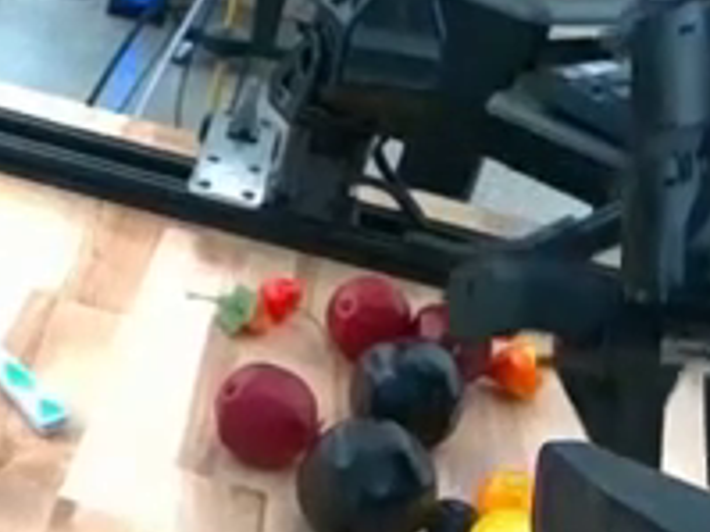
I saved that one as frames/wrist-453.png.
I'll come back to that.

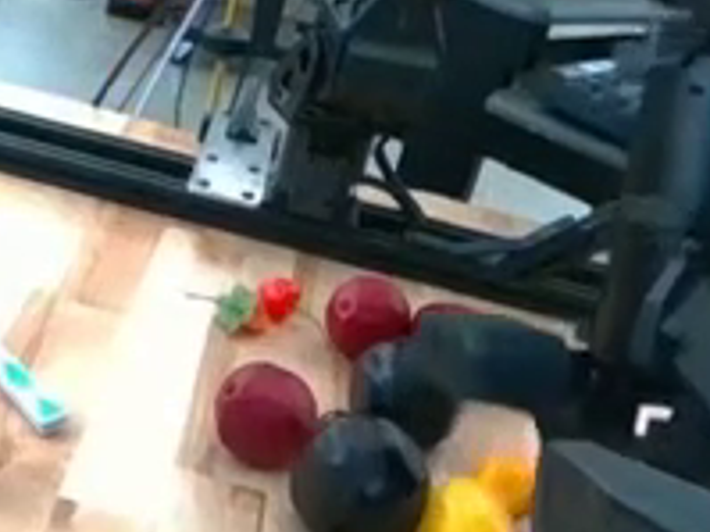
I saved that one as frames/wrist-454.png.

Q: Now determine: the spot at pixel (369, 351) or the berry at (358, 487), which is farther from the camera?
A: The spot at pixel (369, 351)
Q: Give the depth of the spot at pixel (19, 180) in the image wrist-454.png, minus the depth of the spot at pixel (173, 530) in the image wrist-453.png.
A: 21.5 centimetres
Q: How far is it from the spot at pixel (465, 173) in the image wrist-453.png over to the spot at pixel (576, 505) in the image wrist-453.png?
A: About 87.4 centimetres
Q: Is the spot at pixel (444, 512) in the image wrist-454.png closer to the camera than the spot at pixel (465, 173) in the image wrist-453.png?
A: Yes
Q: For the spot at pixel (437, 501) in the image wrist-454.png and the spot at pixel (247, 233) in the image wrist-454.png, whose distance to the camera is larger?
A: The spot at pixel (247, 233) in the image wrist-454.png
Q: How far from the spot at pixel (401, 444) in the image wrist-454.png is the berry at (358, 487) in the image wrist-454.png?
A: About 2.8 centimetres
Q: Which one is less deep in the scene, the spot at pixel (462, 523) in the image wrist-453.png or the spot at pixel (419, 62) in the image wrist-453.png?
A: The spot at pixel (462, 523) in the image wrist-453.png
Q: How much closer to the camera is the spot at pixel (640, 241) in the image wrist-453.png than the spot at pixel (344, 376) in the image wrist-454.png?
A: 19.7 centimetres
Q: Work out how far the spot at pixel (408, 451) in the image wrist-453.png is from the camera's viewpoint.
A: About 50.2 centimetres
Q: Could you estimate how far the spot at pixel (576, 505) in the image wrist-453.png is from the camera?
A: About 10.5 centimetres
